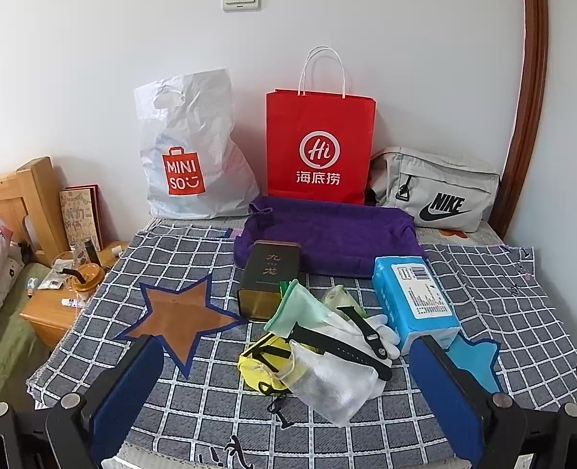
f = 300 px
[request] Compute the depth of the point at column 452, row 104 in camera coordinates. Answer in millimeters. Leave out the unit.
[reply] 647
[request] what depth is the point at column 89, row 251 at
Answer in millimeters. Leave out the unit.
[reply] 699
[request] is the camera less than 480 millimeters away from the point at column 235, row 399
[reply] Yes.
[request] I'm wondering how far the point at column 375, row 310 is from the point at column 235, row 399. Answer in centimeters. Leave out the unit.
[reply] 25.4
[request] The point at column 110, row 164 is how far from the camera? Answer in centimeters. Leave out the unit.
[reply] 75.3
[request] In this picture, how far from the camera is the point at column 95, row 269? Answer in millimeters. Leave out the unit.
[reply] 541
